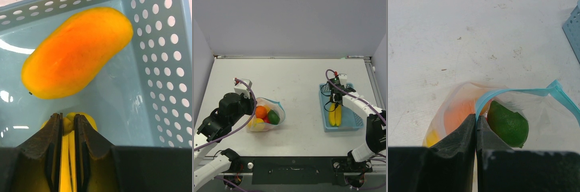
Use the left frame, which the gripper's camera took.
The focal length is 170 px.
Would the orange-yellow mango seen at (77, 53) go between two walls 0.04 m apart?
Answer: no
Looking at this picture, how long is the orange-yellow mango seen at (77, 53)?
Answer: ~0.111 m
